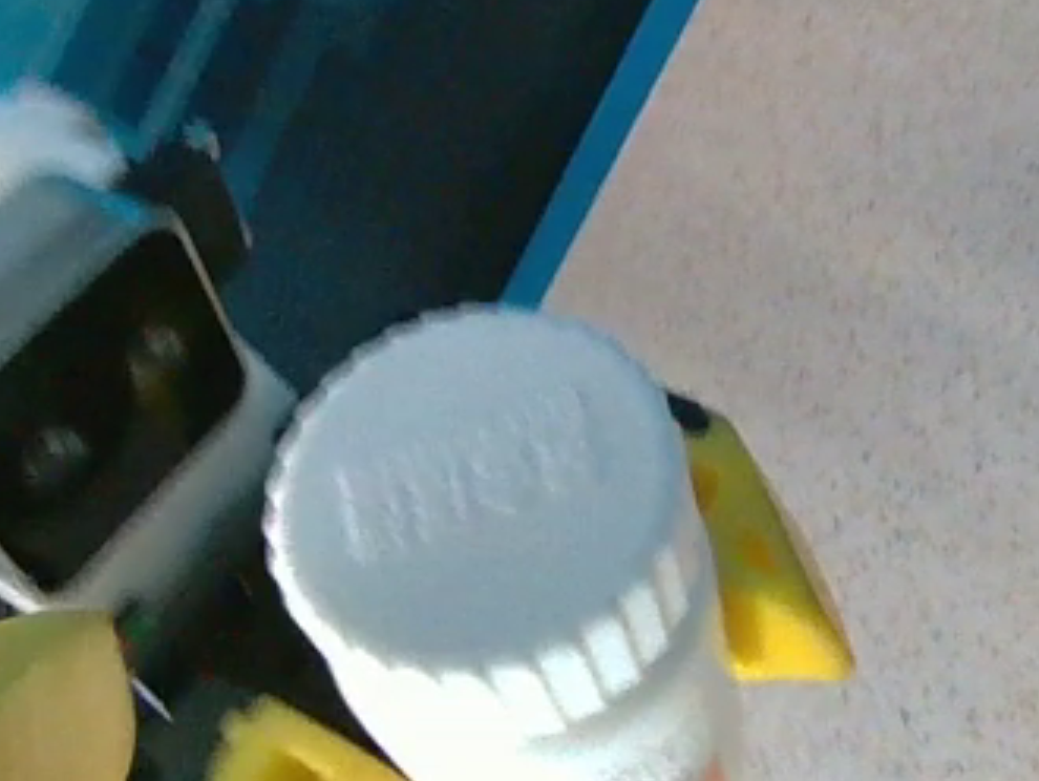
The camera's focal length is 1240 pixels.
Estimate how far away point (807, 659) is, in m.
0.168
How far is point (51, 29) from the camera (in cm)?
66.7
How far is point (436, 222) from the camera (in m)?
0.783
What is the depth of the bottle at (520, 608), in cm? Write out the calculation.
Actual size: about 4.1 cm
Edge pixels: (353, 715), (696, 497)
Size in pixels = sqrt((696 - 353)^2 + (715 - 497)^2) = 406 px
Distance from the camera = focal length * actual size / size in pixels = 1240 * 4.1 / 406 = 12.5 cm
